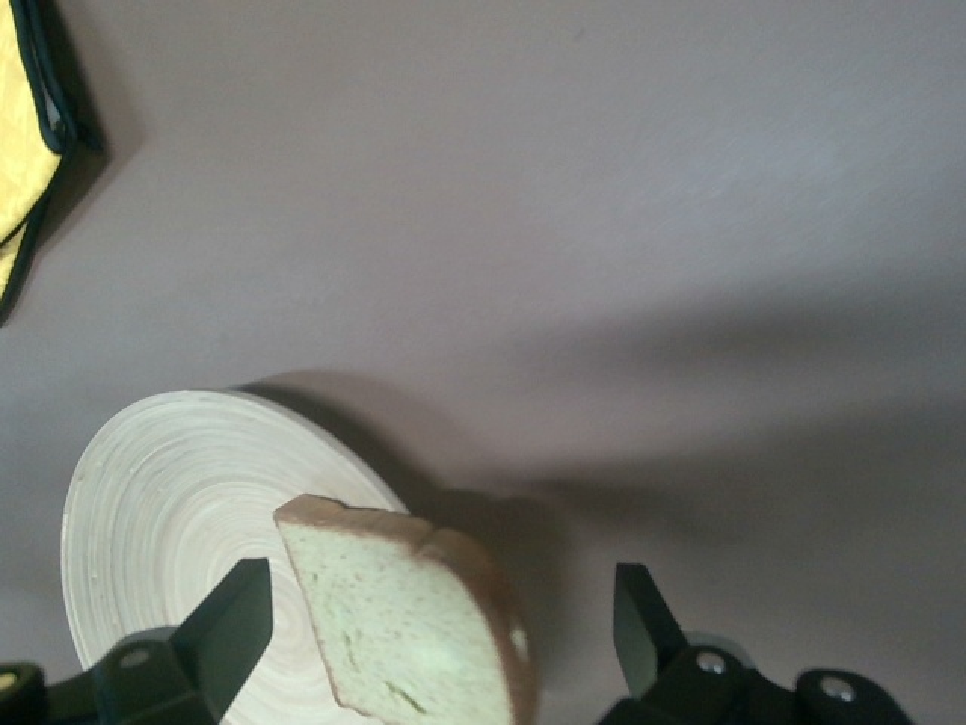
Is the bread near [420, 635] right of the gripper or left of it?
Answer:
Left.
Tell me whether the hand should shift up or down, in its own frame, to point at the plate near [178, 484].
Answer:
Down.
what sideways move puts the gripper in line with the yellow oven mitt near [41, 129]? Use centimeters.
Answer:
24.7 cm left.
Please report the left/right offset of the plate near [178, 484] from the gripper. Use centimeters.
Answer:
17.4 cm left.
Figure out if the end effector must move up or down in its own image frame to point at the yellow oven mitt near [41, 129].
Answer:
Up.
